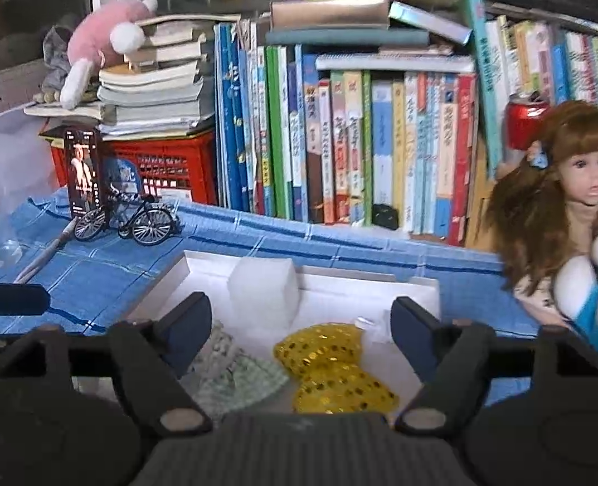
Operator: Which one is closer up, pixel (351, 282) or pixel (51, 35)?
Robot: pixel (351, 282)
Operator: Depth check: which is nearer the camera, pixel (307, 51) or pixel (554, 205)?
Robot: pixel (554, 205)
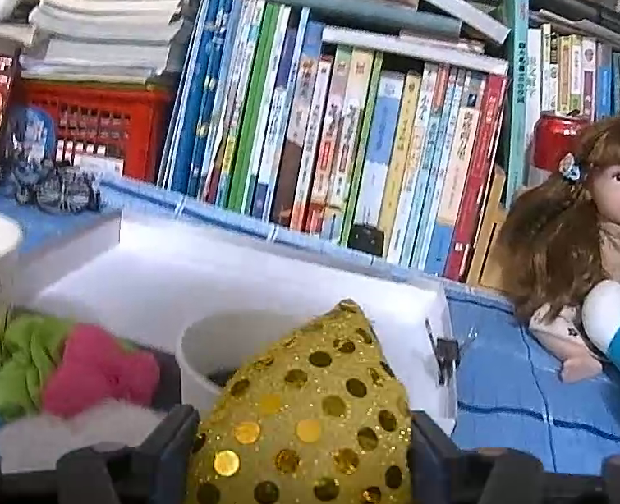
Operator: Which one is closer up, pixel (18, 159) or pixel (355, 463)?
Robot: pixel (355, 463)
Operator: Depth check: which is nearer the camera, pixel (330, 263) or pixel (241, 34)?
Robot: pixel (330, 263)
